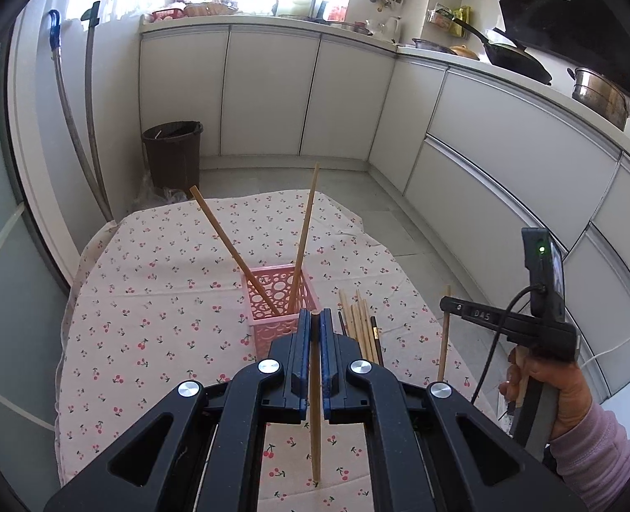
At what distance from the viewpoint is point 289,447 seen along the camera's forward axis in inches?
9.05

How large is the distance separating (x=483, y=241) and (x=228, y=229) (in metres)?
0.77

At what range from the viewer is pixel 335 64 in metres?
0.93

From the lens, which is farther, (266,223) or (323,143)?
(323,143)

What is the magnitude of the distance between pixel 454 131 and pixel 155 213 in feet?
3.21

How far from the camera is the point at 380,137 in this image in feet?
4.00

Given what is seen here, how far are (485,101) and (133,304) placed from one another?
106.6cm

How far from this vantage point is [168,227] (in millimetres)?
448

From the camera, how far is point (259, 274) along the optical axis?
0.956 feet

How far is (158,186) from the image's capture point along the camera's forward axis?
84.1 centimetres

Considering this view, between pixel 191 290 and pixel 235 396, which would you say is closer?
pixel 235 396

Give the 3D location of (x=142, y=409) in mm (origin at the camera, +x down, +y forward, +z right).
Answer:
(187, 217, -210)

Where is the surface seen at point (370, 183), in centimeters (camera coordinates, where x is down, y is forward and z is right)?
(-39.9, 134.9, 30.4)

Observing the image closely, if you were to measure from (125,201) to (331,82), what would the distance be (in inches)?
40.77

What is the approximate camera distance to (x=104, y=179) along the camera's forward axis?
0.60 metres

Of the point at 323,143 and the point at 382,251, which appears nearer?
the point at 382,251

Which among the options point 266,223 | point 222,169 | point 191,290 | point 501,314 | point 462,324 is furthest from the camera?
point 222,169

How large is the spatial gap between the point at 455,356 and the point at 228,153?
1.21 m

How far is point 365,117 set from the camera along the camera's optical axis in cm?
117.2

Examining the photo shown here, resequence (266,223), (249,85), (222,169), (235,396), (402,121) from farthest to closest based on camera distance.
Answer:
1. (222,169)
2. (402,121)
3. (249,85)
4. (266,223)
5. (235,396)

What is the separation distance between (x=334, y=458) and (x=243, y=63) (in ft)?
4.12

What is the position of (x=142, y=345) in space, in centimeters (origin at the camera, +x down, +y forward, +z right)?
(12.3, 27.7, -23.7)

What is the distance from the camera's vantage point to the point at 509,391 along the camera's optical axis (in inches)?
6.28
